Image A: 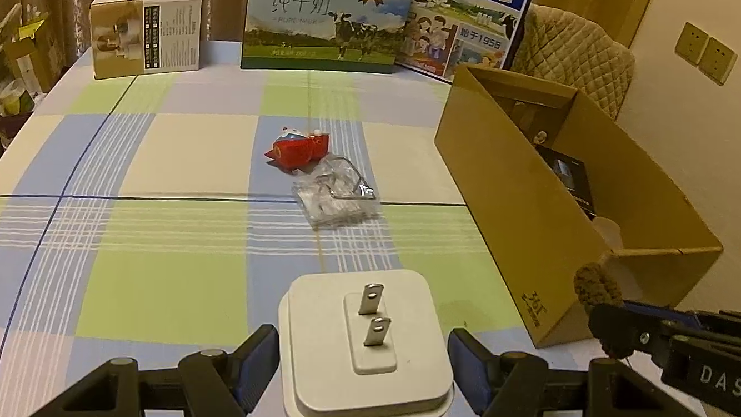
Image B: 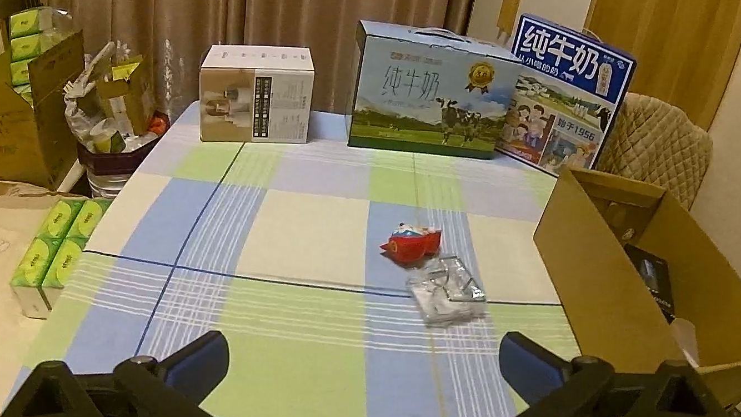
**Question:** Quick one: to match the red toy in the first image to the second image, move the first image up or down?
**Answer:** down

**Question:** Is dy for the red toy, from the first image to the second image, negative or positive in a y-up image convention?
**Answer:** negative

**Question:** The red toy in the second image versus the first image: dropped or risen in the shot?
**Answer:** dropped

